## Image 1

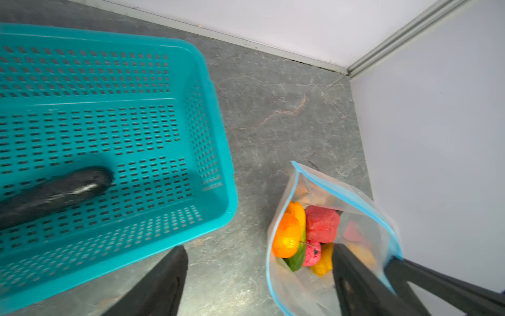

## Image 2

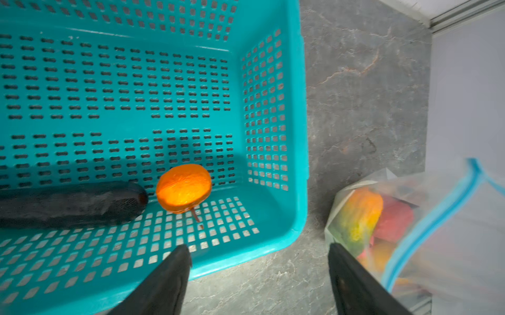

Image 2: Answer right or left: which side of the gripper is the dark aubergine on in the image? Left.
